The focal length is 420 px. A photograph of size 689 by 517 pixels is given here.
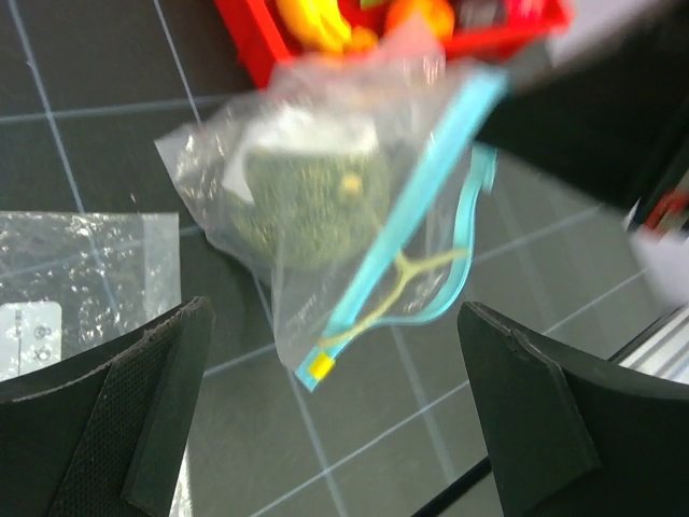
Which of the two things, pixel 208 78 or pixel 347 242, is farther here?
pixel 208 78

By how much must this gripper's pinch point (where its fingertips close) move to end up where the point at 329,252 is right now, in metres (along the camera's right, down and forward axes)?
(-0.005, -0.023, 0.074)

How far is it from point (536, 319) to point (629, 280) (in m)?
0.21

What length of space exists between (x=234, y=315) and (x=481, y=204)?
12.20 inches

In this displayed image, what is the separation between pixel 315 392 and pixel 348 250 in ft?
0.58

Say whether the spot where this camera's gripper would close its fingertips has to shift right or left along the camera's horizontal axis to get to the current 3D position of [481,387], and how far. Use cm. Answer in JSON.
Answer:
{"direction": "right", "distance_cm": 4.4}

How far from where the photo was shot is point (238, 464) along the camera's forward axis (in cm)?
30.7

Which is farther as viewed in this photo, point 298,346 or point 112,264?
point 112,264

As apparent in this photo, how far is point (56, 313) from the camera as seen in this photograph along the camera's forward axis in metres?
0.28

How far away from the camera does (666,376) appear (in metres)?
0.57

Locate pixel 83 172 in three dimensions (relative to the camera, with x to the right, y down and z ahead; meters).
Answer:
(-0.192, -0.064, 0.306)

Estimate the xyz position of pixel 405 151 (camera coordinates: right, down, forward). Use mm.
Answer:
(25, -46, 177)

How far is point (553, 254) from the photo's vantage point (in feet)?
1.72

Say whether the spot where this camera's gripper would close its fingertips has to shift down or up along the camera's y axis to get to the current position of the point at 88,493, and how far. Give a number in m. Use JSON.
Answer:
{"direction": "down", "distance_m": 0.024}

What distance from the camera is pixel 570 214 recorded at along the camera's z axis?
1.841 ft

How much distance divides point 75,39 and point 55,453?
36.8 centimetres

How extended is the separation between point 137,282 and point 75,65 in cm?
17.6

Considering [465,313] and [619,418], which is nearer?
[619,418]

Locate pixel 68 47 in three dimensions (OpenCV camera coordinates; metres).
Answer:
(-0.214, -0.164, 0.322)

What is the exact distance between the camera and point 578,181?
0.17 m

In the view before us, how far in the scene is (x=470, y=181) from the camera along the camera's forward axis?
0.20m

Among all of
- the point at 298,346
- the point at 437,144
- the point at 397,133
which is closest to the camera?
the point at 437,144

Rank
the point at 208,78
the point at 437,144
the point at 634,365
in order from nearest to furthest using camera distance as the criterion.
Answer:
the point at 437,144
the point at 208,78
the point at 634,365

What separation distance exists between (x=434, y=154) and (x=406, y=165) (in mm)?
15

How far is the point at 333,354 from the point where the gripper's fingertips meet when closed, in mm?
91

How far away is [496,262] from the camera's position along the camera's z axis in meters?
0.48

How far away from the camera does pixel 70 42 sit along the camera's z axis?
0.32m
